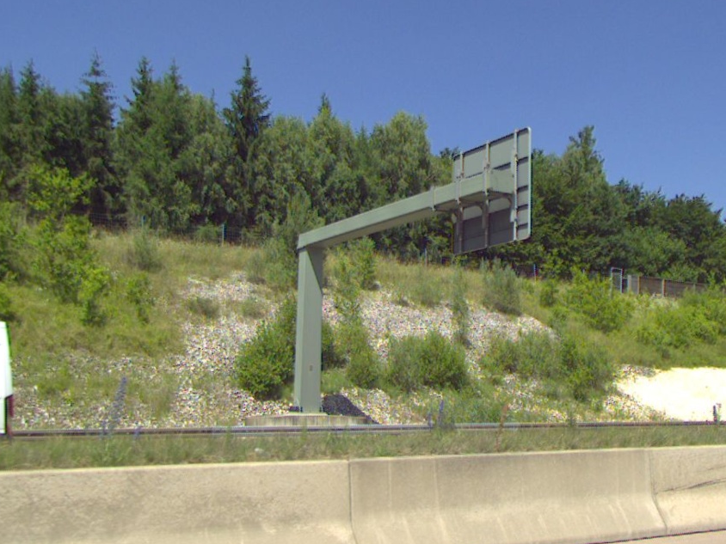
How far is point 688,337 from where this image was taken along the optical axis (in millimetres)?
55561

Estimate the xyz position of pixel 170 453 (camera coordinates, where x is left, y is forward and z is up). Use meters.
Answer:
(1.41, 6.10, -1.28)

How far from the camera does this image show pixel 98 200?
73230 millimetres

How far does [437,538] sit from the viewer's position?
22.3 ft

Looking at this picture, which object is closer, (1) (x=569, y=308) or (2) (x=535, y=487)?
(2) (x=535, y=487)

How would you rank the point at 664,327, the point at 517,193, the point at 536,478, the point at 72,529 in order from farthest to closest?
1. the point at 664,327
2. the point at 517,193
3. the point at 536,478
4. the point at 72,529

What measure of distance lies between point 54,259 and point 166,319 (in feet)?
19.0

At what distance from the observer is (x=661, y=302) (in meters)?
63.4

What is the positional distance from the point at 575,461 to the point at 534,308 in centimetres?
4750

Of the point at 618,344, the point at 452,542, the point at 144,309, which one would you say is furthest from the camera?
the point at 618,344

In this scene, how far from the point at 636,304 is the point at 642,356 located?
12688mm

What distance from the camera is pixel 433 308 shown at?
49.9 m

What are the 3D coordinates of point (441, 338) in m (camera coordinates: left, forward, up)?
(-3.64, 39.29, -2.96)

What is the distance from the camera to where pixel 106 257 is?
139 ft

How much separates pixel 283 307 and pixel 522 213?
1606cm

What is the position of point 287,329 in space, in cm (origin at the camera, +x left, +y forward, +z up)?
(327, 3653, -241)

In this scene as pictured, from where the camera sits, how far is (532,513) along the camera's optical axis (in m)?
7.44

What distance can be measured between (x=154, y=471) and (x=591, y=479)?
4.31 m

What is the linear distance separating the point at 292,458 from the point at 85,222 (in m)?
40.5

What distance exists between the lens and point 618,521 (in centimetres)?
792

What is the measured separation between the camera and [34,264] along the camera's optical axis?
37105 millimetres

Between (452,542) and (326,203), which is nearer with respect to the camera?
(452,542)

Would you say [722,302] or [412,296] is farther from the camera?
[722,302]
